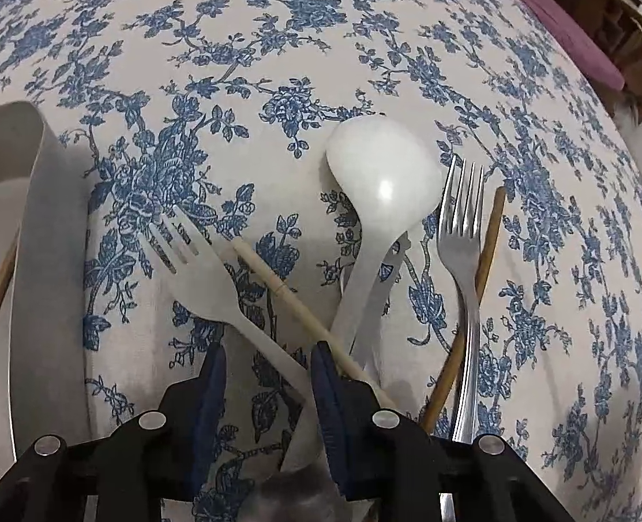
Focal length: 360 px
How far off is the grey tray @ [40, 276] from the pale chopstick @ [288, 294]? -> Approx. 3.8 inches
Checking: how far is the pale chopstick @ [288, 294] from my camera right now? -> Approx. 5.7 inches
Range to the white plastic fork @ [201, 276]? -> Approx. 5.5 inches
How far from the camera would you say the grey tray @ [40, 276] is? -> Approx. 3.5 inches
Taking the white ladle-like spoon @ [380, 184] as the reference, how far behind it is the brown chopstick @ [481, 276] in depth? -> Approx. 1.0 inches
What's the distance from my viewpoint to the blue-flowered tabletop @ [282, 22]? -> Approx. 8.4 inches
